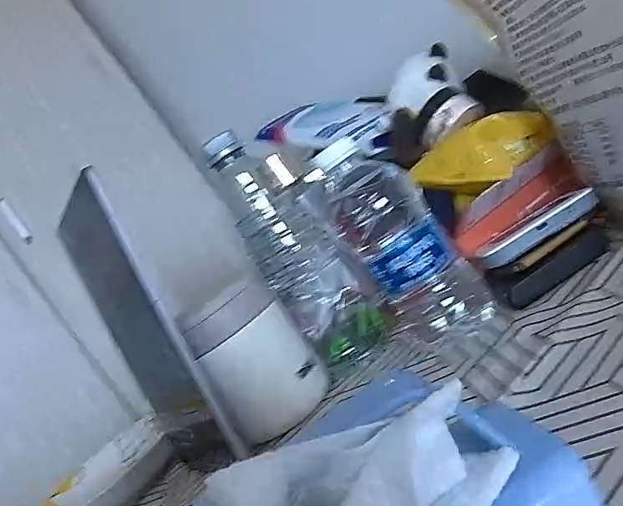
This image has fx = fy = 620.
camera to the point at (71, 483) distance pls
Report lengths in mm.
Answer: 628 millimeters.
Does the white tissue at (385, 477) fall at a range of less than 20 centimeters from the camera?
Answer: Yes.
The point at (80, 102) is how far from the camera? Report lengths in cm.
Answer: 107.6 centimeters.
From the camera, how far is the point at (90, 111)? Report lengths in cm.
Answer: 108.2 centimeters.
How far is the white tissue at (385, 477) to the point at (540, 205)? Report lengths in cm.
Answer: 35.3 centimeters.
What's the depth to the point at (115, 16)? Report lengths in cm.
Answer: 103.8 centimeters.
